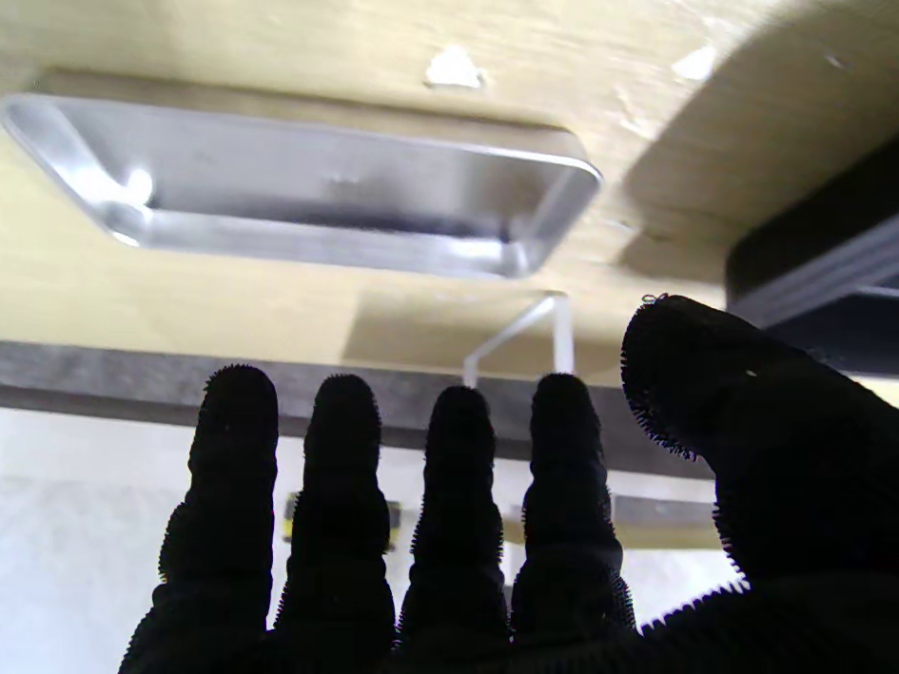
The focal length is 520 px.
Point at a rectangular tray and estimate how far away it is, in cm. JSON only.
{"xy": [205, 168], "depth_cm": 23.5}
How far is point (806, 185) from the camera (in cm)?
23.5
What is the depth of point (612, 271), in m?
0.331
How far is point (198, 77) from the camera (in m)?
0.183
